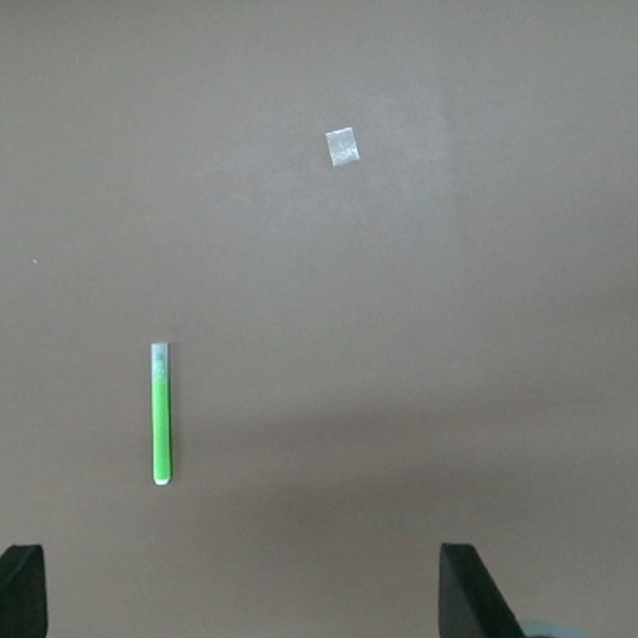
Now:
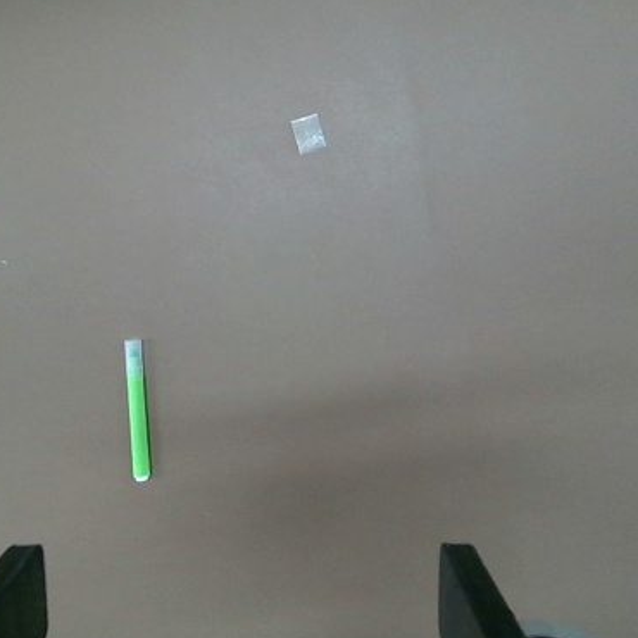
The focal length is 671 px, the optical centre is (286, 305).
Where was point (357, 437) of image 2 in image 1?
[379, 448]
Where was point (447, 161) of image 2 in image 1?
[478, 179]
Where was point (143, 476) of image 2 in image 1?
[163, 480]
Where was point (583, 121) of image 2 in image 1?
[614, 145]
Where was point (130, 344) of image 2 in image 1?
[156, 347]
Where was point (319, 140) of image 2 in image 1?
[353, 153]
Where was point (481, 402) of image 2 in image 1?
[504, 419]
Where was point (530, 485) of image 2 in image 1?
[549, 503]
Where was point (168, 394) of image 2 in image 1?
[191, 398]
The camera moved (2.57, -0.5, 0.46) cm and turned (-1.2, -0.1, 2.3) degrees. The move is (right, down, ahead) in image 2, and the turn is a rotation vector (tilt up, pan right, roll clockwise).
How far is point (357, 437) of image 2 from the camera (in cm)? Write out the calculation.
In image 1: (379, 448)
Lens distortion: small
With the camera's turn undone = (379, 448) rotated by (1.2, 0.1, -2.3) degrees = (385, 430)
Shift in x = 385 - 357 = 28 px
Pixels from centre = 385 - 286 = 99 px
Depth = (focal length × move right - pixels from centre × move ahead) / shift = (671 × 2.57 - 99 × 0.46) / 28 = (1724.47 - 45.54) / 28 = 1678.93 / 28 = 60.0 cm
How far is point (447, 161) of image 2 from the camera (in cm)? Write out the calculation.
In image 1: (478, 179)
Lens distortion: small
With the camera's turn undone = (478, 179) rotated by (1.2, 0.1, -2.3) degrees = (475, 157)
Shift in x = 475 - 447 = 28 px
Pixels from centre = 475 - 286 = 189 px
Depth = (focal length × move right - pixels from centre × move ahead) / shift = (671 × 2.57 - 189 × 0.46) / 28 = (1724.47 - 86.94) / 28 = 1637.53 / 28 = 58.5 cm
